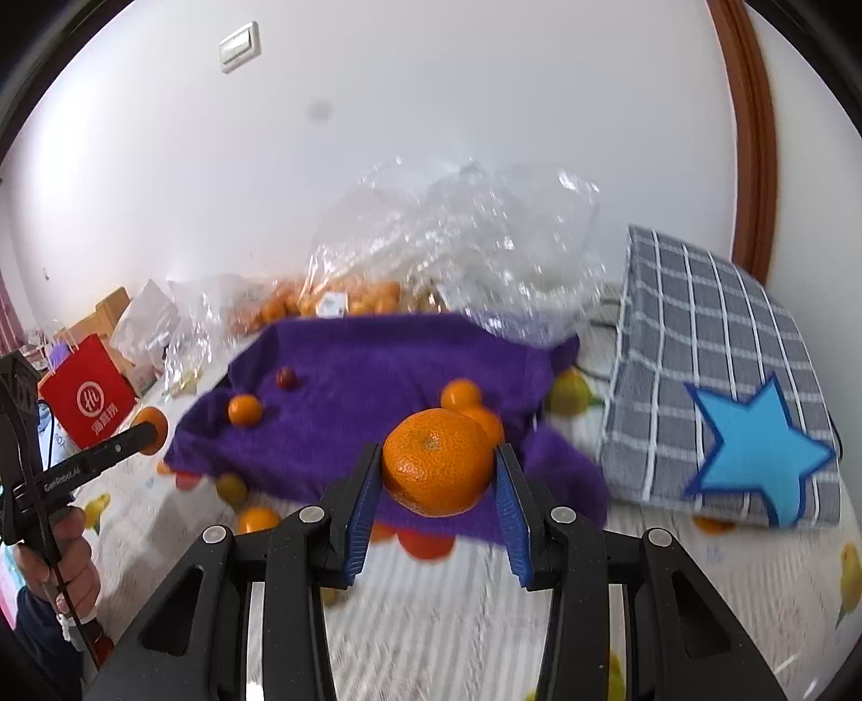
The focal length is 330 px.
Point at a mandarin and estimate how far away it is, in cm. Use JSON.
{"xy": [438, 469], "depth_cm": 10.3}
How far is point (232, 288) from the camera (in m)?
0.439
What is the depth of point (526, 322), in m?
0.300
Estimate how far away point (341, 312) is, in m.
0.428
